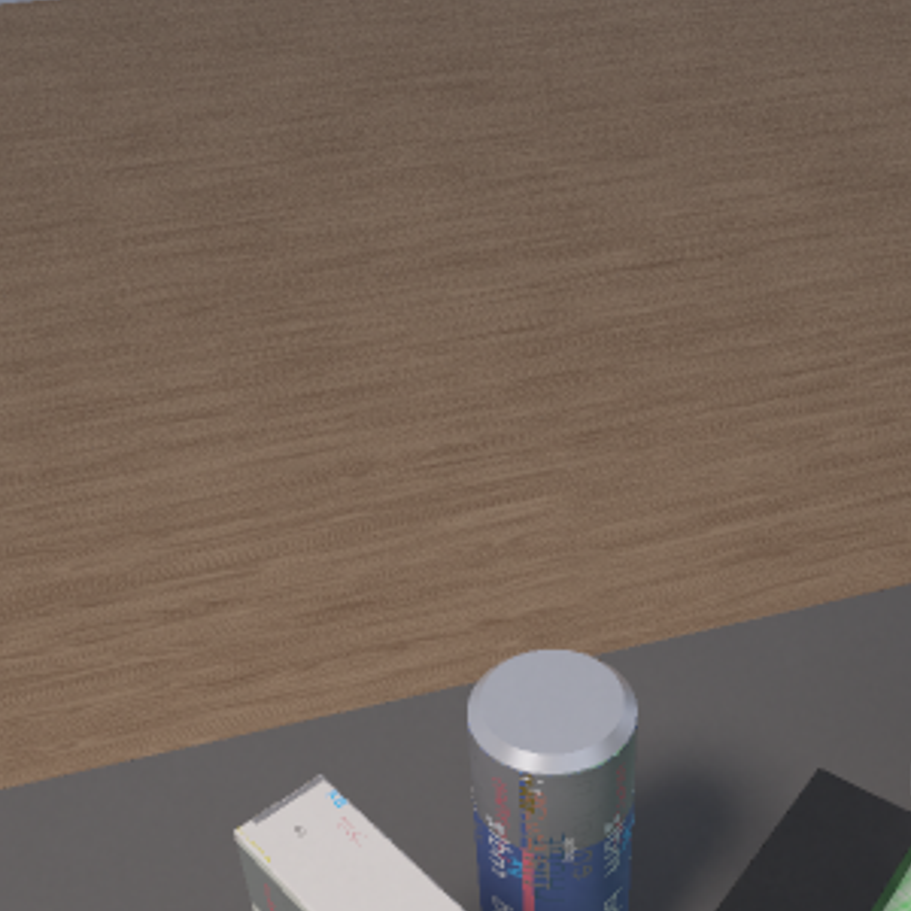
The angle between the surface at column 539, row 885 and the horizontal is 90°.
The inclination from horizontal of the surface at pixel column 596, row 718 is 1°.
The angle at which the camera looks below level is 35°.
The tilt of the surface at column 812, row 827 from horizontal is 0°.
